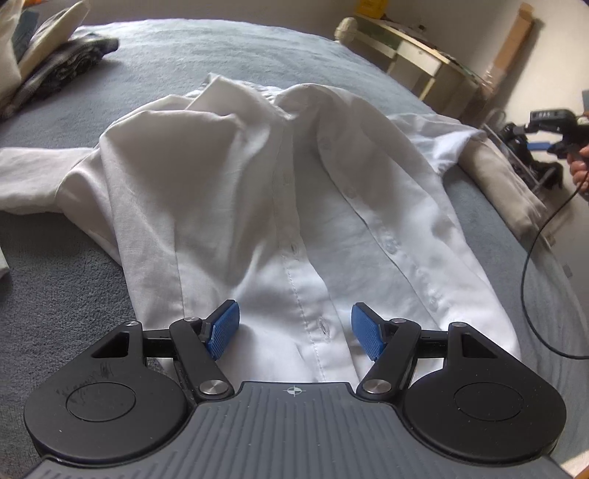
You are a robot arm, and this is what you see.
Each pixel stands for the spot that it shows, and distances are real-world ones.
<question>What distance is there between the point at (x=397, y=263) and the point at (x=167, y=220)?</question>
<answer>approximately 18.9 cm</answer>
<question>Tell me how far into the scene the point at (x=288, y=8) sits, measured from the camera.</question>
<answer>approximately 117.8 cm</answer>
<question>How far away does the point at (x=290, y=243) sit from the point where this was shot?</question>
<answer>approximately 20.1 cm</answer>
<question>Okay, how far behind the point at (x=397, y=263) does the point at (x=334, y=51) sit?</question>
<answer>approximately 48.4 cm</answer>
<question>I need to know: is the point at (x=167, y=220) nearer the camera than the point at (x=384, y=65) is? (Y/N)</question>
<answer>Y</answer>
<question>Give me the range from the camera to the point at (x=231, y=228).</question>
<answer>approximately 17.4 cm</answer>
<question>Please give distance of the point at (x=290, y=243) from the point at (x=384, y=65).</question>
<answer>approximately 157.8 cm</answer>
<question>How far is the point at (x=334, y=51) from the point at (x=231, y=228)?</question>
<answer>approximately 82.4 cm</answer>
